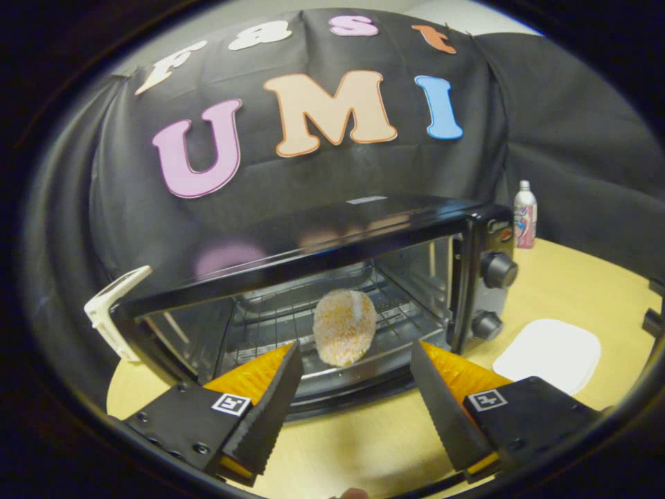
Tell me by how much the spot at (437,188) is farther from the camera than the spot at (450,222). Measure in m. 0.538
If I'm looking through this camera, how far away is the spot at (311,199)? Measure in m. 0.611
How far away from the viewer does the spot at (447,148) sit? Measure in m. 0.620
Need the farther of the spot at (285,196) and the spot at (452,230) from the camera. spot at (285,196)
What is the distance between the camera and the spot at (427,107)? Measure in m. 0.556
